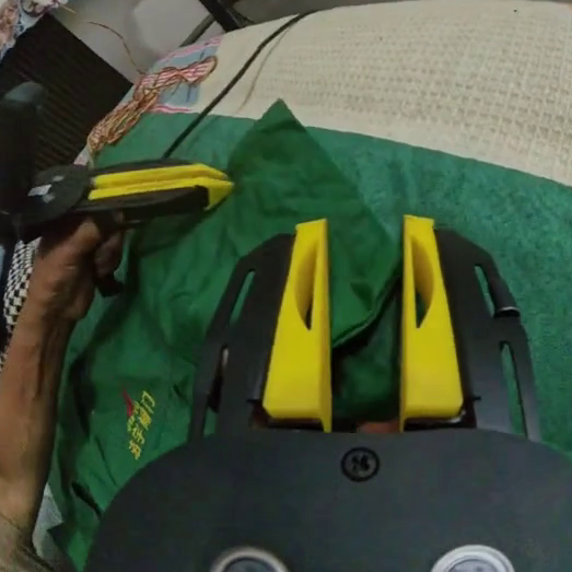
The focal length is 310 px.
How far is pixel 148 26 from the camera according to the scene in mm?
883

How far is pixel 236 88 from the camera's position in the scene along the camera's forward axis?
37.4cm

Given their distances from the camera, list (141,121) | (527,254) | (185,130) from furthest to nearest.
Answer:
(141,121) > (185,130) > (527,254)

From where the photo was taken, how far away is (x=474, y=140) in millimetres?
169

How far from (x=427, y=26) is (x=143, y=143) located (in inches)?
18.81

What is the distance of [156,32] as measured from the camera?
35.99 inches

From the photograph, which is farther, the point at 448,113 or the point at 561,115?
the point at 448,113

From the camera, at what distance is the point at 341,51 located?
27.7 cm

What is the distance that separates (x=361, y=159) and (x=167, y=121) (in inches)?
15.97

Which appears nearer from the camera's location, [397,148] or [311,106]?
[397,148]

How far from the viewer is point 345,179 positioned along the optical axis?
20.3cm

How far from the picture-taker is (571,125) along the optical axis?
12.5cm

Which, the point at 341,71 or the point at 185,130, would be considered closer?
the point at 341,71

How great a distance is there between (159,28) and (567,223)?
4.623 feet

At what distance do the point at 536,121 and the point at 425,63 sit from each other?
0.401 feet

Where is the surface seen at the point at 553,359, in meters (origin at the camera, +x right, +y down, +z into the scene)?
(0.125, 0.043, 0.110)

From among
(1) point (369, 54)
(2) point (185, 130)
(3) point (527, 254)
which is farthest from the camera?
(2) point (185, 130)

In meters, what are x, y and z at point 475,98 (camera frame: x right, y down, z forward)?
(0.139, -0.142, 0.174)

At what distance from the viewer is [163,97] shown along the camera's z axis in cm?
53.7

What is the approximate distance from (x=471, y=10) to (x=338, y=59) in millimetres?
160

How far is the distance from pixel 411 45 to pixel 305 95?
0.124m

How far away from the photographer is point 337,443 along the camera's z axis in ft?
0.175

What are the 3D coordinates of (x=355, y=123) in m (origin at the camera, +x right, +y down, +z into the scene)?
(0.055, -0.139, 0.234)
